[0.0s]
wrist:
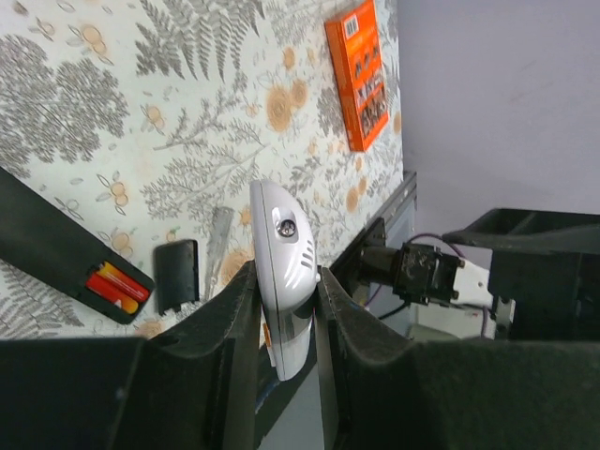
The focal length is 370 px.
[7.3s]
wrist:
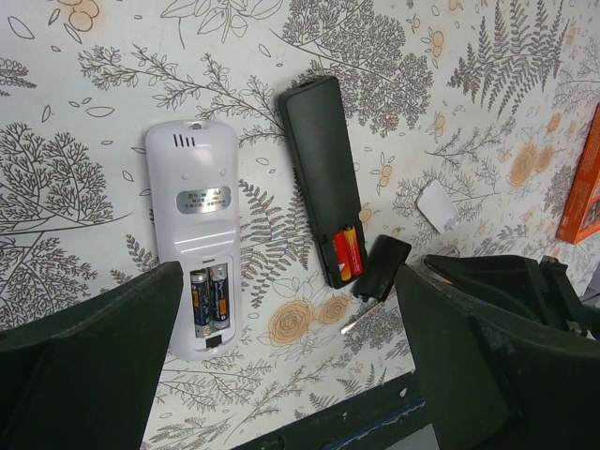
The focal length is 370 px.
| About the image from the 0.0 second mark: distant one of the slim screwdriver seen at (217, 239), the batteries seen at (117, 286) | The slim screwdriver. |
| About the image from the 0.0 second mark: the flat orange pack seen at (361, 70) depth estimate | 47.5 cm. |
